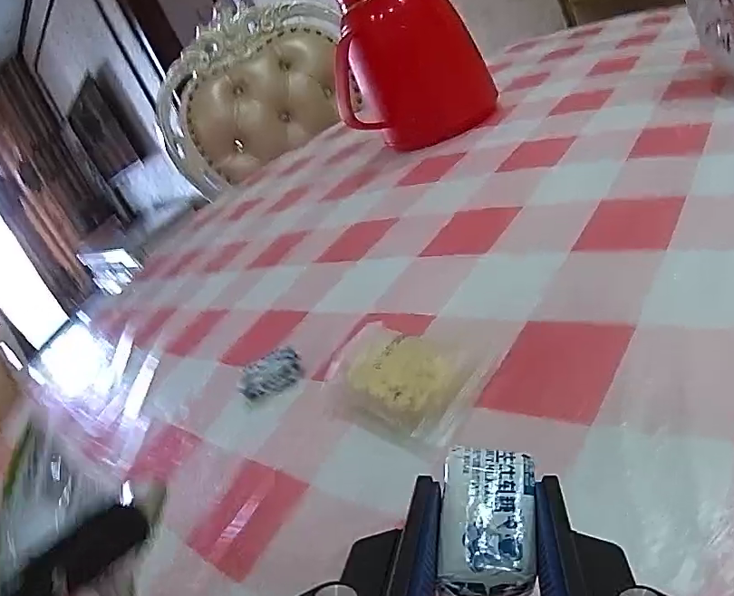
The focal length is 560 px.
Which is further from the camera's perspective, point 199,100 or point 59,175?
point 59,175

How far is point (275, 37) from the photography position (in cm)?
127.1

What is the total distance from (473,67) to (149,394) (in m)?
0.434

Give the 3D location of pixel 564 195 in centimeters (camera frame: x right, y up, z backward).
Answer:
(12.5, 6.8, -33.9)

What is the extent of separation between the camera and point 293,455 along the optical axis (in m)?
0.261

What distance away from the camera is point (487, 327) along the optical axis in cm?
26.6

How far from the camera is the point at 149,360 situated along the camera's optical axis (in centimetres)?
47.3

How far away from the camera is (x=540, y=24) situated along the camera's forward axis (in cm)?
108.3

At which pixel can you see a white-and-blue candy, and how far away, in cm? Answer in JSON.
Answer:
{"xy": [488, 526], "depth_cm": 10.2}

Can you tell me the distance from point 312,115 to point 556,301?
3.749 ft

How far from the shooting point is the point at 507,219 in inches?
13.74

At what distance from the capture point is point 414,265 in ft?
1.175

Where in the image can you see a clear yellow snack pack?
[404,381]

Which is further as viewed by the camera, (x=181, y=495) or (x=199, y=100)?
(x=199, y=100)

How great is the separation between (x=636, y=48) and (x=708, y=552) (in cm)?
62.4

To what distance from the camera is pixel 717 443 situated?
15.1 centimetres

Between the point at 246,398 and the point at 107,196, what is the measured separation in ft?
15.312

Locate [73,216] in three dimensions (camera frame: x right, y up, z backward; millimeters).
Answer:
(-2764, 806, -4665)

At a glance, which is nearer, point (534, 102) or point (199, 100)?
point (534, 102)
